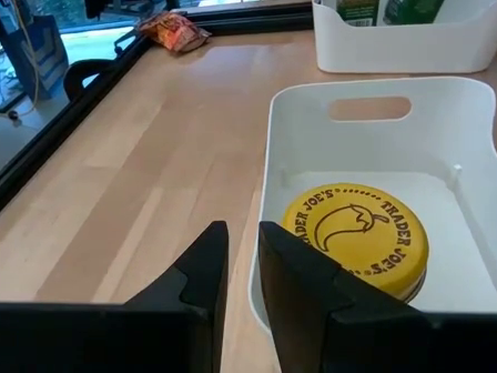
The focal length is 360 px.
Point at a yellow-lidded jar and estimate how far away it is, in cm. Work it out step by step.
Pixel: (357, 224)
Edge pixels: (307, 191), (425, 270)
Span in the image = sqrt((425 - 307)**2 + (270 - 191)**2) = 142 px
Physical span ~ 4.7 cm
Distance from the camera = focal length * physical span / span in the image = 360 * 4.7 / 142 = 11.9 cm
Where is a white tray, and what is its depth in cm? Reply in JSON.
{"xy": [452, 46], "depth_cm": 36.7}
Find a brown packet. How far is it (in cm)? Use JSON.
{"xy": [168, 28], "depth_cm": 59.1}
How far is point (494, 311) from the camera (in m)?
0.197
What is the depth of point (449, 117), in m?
0.246
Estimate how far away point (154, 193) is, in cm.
32.9
